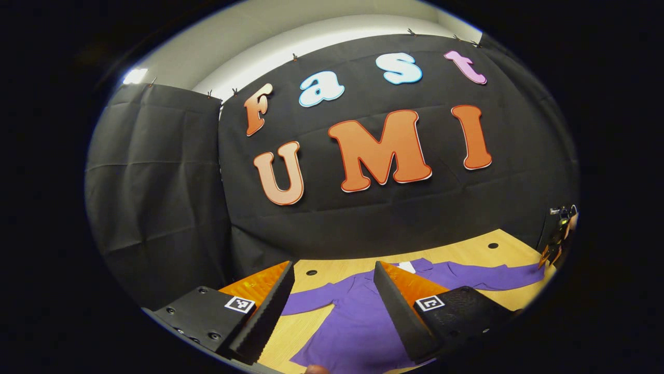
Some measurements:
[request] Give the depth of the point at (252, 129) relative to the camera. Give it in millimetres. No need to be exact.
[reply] Around 881 millimeters.
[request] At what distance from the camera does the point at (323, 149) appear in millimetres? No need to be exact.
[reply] Around 720 millimeters.
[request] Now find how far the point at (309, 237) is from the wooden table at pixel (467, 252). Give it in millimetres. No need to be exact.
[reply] Around 810 millimeters.
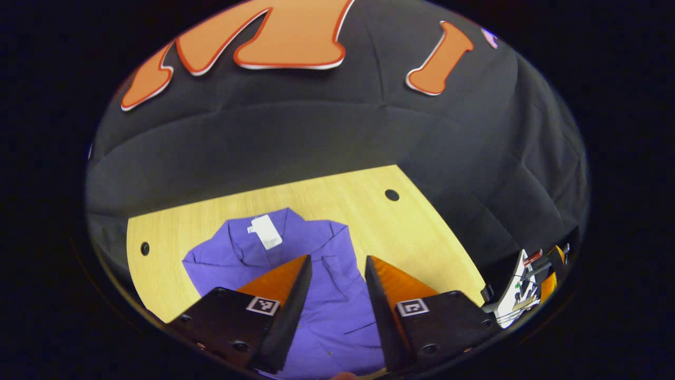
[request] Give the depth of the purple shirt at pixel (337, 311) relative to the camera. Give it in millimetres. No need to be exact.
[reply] Around 286 millimeters.
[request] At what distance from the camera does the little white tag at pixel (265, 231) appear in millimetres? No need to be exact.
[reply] Around 410 millimeters.
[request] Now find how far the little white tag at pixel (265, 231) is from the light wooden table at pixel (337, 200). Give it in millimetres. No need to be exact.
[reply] Around 240 millimeters.
